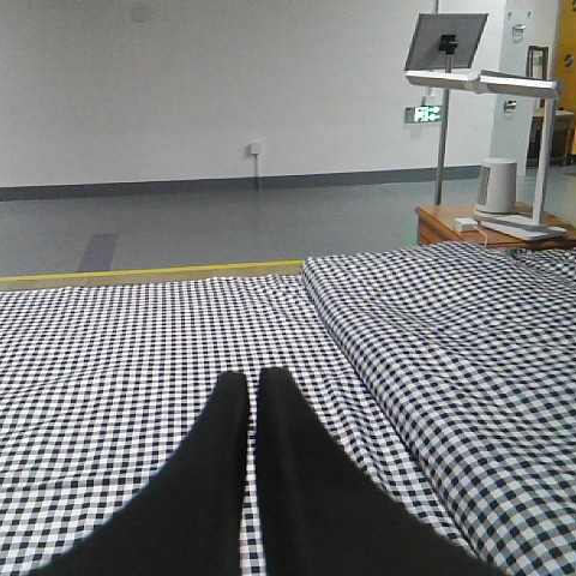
### What is the maximum extent of the white cylinder at (497, 195) in m? Just the number.
0.19

